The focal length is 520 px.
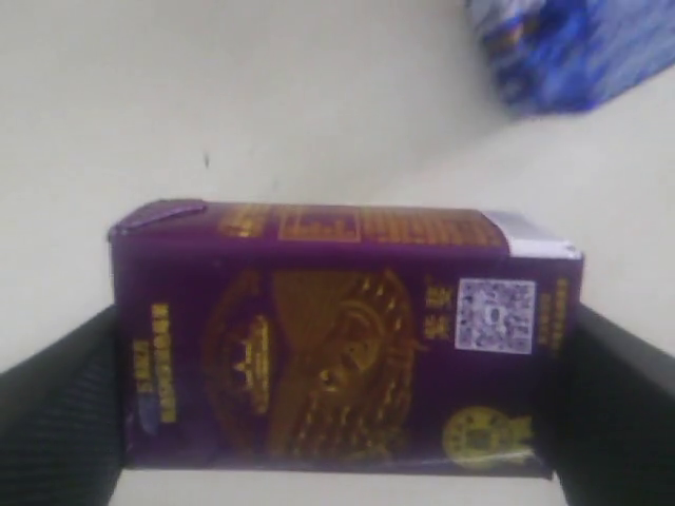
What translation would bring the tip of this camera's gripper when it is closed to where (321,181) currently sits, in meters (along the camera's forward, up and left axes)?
(0.091, 0.051, 0.008)

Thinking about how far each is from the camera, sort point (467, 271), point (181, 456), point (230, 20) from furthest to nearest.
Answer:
point (230, 20) > point (467, 271) > point (181, 456)

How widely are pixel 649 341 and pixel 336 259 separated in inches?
7.64

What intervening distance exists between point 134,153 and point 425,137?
117mm

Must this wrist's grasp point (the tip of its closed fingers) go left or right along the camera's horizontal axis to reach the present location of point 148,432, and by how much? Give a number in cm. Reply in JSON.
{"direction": "left", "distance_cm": 3.3}

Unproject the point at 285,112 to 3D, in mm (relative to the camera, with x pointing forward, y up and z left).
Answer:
(207, 47, 20)

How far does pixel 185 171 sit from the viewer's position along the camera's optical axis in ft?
0.688

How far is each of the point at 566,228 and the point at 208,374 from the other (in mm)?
174

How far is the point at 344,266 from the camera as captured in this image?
0.080m

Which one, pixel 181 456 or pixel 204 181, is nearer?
pixel 181 456

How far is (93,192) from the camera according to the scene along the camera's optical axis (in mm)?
210

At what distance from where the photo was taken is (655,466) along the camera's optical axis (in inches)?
2.65

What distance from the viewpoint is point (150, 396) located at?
0.085 m

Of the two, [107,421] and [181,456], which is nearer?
[181,456]

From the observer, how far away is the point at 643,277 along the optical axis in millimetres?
215

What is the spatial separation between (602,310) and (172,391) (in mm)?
190

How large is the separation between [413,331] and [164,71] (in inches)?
6.53

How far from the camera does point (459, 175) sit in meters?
0.210

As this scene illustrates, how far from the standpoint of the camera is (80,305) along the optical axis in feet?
0.706

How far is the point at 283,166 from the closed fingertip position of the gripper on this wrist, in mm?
109

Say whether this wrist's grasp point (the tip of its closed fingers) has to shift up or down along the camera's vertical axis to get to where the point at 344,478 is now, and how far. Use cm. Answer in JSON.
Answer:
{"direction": "down", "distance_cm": 7.3}

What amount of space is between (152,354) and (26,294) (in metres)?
0.163

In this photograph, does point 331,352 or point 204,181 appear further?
point 204,181

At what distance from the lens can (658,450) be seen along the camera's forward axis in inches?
2.63

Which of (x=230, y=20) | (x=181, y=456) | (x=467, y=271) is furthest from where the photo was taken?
(x=230, y=20)

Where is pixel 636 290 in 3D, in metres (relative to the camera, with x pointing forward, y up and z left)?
(0.216, -0.025, -0.124)

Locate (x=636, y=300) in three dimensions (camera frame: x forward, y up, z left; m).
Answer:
(0.216, -0.029, -0.124)
